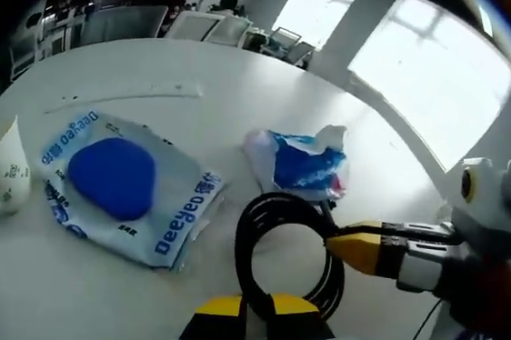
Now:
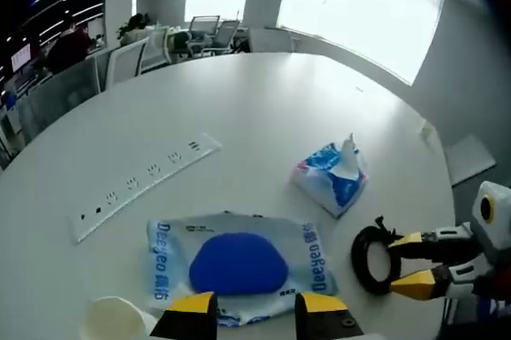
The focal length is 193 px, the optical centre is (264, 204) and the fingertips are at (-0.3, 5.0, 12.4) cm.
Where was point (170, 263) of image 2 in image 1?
[73, 142]
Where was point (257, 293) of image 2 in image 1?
[105, 210]
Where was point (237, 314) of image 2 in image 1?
[71, 213]
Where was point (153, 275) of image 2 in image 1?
[54, 142]
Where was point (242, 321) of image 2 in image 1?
[67, 222]
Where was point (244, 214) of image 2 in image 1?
[157, 135]
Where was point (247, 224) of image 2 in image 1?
[152, 143]
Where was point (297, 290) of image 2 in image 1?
[138, 235]
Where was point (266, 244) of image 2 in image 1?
[151, 168]
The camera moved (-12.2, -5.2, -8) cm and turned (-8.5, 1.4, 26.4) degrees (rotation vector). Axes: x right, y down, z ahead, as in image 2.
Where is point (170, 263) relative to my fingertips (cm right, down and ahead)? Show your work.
Same point in image 1: (73, 142)
Lens distortion: too large to triangulate
Estimated depth ≈ 19.5 cm
Right of the camera ≈ -10.7 cm
Down from the camera ≈ 6.8 cm
From the fingertips = (right, down, depth) - fingertips = (-10.7, 6.8, 19.5) - (-0.3, 5.0, 12.4) = (-10.4, 1.8, 7.1) cm
Is that point where the fingertips would close? no
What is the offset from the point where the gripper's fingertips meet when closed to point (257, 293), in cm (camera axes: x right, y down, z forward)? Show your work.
Same point in image 1: (105, 210)
Lens distortion: too large to triangulate
Estimated depth ≈ 20.0 cm
Right of the camera ≈ -0.8 cm
Down from the camera ≈ 10.0 cm
From the fingertips = (right, down, depth) - fingertips = (-0.8, 10.0, 20.0) - (-0.3, 5.0, 12.4) = (-0.5, 5.0, 7.6) cm
Is that point where the fingertips would close? no
